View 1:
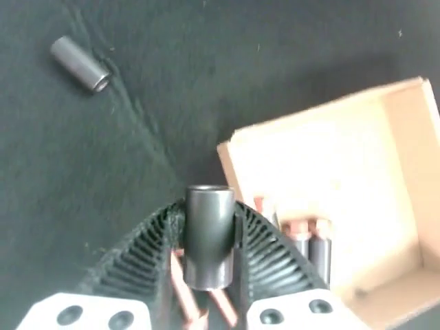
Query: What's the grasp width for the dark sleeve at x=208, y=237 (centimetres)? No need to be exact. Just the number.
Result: 2
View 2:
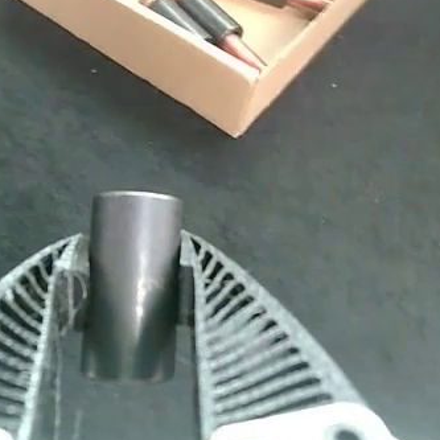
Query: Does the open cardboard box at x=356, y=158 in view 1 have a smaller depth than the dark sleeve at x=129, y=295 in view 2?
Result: no
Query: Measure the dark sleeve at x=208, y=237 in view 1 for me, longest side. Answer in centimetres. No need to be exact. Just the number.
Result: 4
